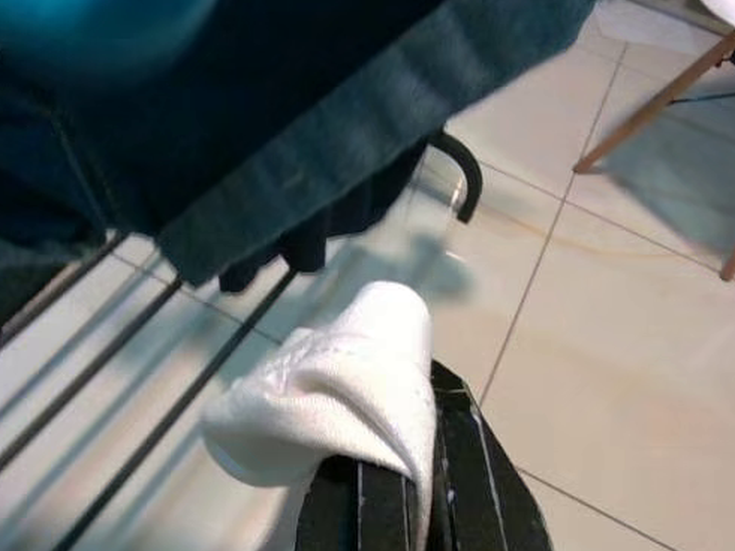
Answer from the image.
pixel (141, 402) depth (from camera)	826 mm
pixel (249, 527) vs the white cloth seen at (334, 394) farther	pixel (249, 527)
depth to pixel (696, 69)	1000 mm
